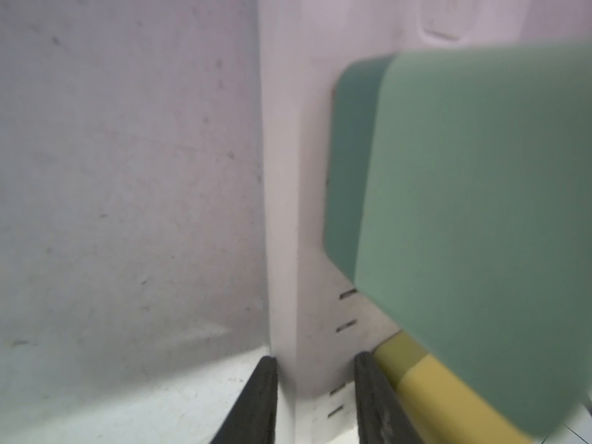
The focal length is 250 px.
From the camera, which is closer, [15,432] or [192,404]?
[15,432]

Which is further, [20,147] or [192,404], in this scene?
[192,404]

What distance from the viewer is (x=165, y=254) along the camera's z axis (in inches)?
2.55

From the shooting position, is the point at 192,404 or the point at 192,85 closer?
the point at 192,85

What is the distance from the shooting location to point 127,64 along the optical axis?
0.048 m

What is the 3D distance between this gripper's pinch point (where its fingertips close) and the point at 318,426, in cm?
2.5

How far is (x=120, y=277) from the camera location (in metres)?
0.062

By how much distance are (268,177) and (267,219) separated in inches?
0.47

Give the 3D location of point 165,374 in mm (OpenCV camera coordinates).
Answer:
(-40, 44, 78)

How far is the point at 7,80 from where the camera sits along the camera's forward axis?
42mm

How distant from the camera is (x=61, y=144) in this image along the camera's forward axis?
4.8cm

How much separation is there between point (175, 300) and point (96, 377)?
0.028 m

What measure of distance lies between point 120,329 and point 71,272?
0.76 inches

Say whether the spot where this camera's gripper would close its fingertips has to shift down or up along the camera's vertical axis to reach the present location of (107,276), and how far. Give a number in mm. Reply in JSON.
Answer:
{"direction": "up", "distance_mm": 38}

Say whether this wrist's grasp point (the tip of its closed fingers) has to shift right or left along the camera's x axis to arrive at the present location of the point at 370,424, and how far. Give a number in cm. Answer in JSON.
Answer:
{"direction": "right", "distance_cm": 1.9}

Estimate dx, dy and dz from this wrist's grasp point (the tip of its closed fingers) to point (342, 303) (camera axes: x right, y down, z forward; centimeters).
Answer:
(1.3, -2.7, -1.9)

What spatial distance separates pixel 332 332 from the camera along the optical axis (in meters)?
0.079

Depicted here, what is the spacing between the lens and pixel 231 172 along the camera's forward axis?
0.210 feet

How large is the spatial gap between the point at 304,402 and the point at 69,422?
6.9 cm

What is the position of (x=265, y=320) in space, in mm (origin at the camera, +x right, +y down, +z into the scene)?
(-11, 33, 90)

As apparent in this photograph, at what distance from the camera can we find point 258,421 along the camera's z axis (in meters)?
0.065

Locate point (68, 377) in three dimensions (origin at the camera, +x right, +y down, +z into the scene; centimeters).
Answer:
(-5.9, 3.8, 6.5)

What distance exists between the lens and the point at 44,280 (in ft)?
0.181
